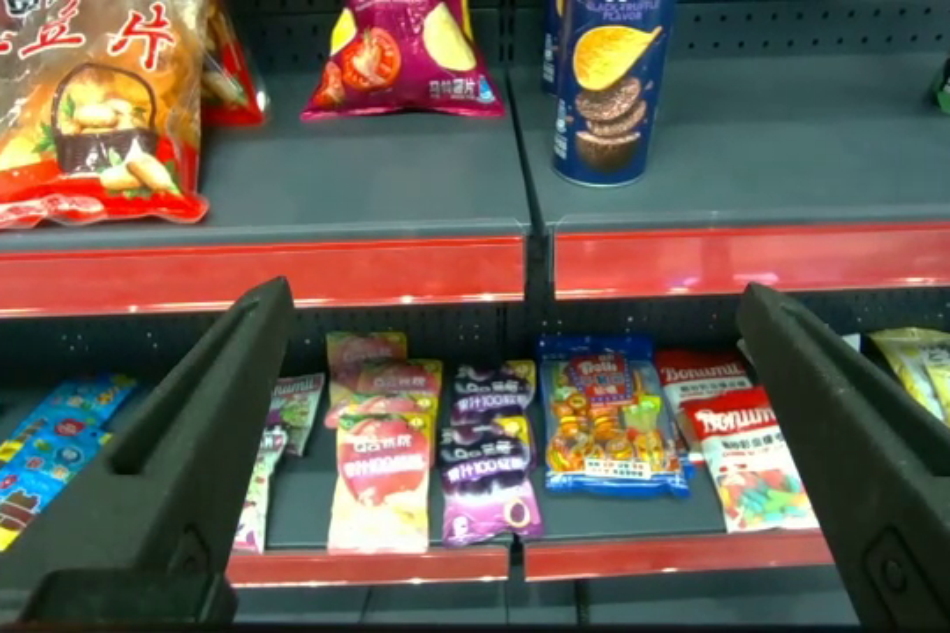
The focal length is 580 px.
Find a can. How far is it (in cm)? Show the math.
Pixel: (614, 32)
Edges: (556, 88), (658, 94)
Size in the image = sqrt((658 - 556)^2 + (94 - 88)^2) = 102 px
Real size: about 6.3 cm
Depth = focal length * real size / size in the image = 580 * 6.3 / 102 = 35.8 cm
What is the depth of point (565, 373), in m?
0.755
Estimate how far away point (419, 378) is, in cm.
77.1
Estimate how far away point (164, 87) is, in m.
0.380
